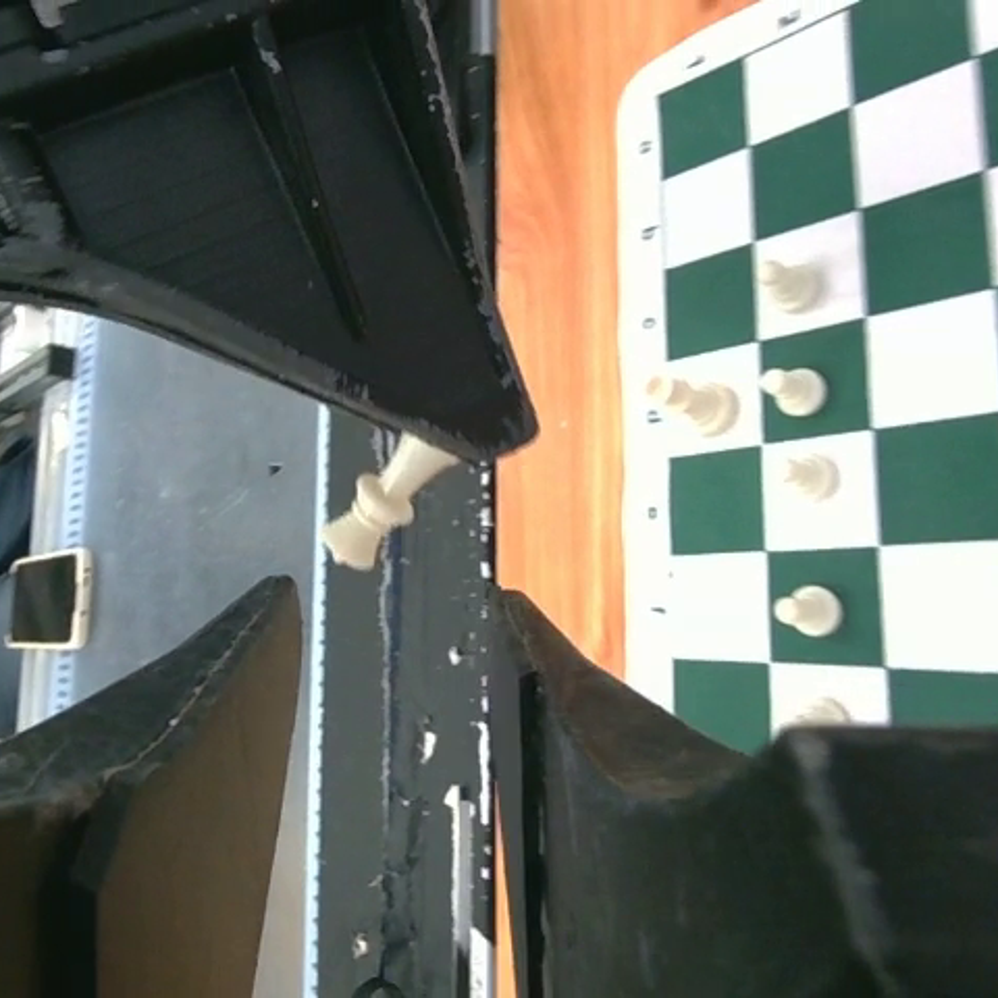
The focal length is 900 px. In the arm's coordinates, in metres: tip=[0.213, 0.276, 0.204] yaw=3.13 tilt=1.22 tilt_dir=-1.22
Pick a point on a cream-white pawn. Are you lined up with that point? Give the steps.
Cream-white pawn: at (381, 510)
Spot straight below the gripper: (829, 631)
Offset right in the picture ≈ -0.015 m
Offset up in the picture ≈ 0.019 m
Picture right, in the arm's axes = (cos(yaw), sin(yaw)) = (cos(3.13), sin(3.13)) = (-1.000, 0.012)
Picture up, in the arm's axes = (-sin(yaw), cos(yaw)) = (-0.012, -1.000)
Move = offset right × picture right + offset up × picture up = -0.015 × (-1.000, 0.012) + 0.019 × (-0.012, -1.000) = (0.015, -0.019) m
Target = tip + move = (0.213, 0.276) + (0.015, -0.019) = (0.228, 0.257) m
Length of the move = √(0.015² + (-0.019)²) = 0.024 m
Lined up (within 0.02 m)? 0.024 ≥ 0.02, so no
